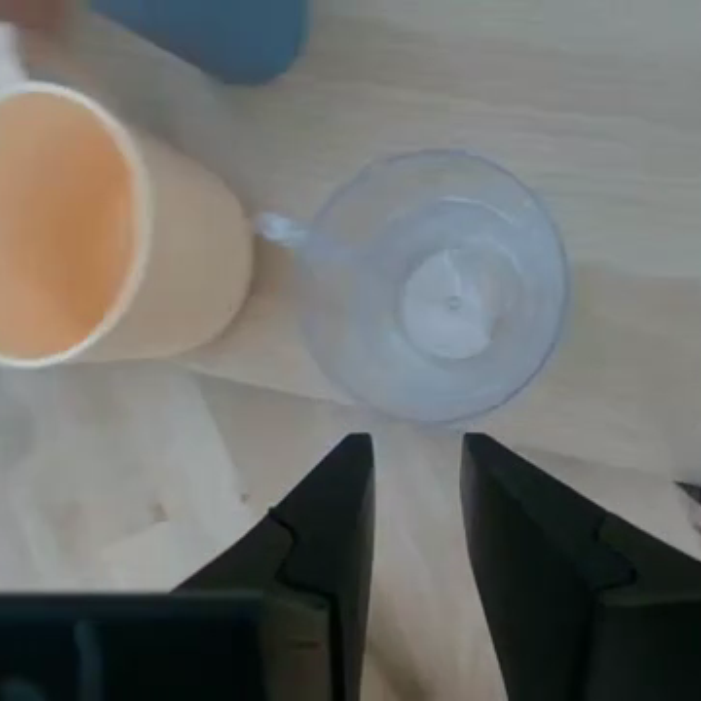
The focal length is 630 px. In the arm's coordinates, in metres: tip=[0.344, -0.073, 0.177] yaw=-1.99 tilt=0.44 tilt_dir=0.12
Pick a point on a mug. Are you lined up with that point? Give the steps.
Mug: pixel (55, 224)
Spot straight below the gripper: (473, 416)
Gap right in the picture ≈ -0.149 m
Gap up in the picture ≈ 0.073 m
Picture right, in the arm's axes = (cos(yaw), sin(yaw)) = (cos(-1.99), sin(-1.99)) = (-0.407, -0.913)
Picture up, in the arm's axes = (-sin(yaw), cos(yaw)) = (0.913, -0.407)
Move = gap right * picture right + gap up * picture up = -0.149 * (-0.407, -0.913) + 0.073 * (0.913, -0.407) = (0.127, 0.106) m
New position = tip + move = (0.344, -0.073) + (0.127, 0.106) = (0.471, 0.033) m
Distance to move = sqrt(0.127^2 + 0.106^2) = 0.165 m
Lined up (within 0.02 m)? 0.165 >= 0.02, so no
